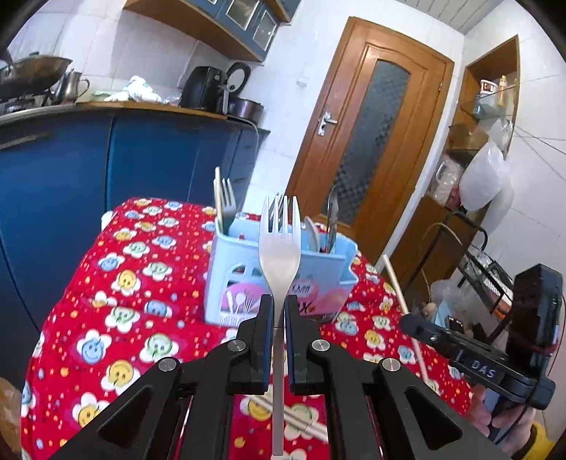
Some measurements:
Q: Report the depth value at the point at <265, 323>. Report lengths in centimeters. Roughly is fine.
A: 9 cm.
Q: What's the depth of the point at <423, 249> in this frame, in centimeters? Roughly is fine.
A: 110 cm.
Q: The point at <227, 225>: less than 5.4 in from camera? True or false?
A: False.
